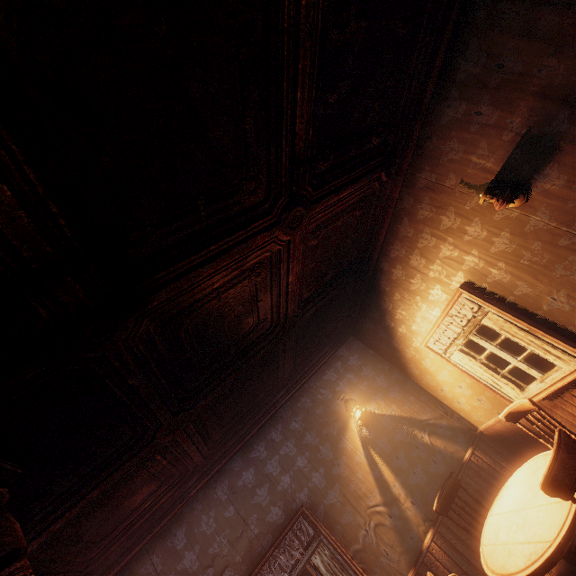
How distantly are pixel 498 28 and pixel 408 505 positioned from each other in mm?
6110

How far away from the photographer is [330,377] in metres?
5.98

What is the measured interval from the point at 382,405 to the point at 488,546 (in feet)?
8.77

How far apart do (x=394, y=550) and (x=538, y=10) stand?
6409 mm

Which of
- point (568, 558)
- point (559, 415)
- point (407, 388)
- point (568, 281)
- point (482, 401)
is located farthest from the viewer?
point (407, 388)

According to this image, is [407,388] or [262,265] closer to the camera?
[262,265]

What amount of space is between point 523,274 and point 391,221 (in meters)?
1.80

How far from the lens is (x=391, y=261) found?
4.81 m

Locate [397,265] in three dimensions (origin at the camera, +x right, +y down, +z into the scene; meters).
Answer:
(1.81, -0.38, 4.76)

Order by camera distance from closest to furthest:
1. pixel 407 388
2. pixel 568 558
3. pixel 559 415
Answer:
pixel 568 558 < pixel 559 415 < pixel 407 388

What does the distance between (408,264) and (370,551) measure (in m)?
4.28

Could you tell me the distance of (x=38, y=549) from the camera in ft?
8.84

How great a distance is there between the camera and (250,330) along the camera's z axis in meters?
3.45

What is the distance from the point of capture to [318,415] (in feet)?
17.9

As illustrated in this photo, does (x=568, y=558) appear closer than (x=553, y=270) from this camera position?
Yes

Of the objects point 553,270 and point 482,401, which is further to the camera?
point 482,401

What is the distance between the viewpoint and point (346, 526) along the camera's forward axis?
171 inches

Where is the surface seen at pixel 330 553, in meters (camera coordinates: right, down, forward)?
(0.62, 3.82, 4.15)

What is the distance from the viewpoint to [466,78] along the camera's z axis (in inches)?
116

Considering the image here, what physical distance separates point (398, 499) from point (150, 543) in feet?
12.4

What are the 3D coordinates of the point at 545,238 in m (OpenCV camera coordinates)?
(2.84, -0.55, 3.17)

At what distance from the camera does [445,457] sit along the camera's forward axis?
16.5 ft

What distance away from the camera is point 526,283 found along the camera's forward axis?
3.54m
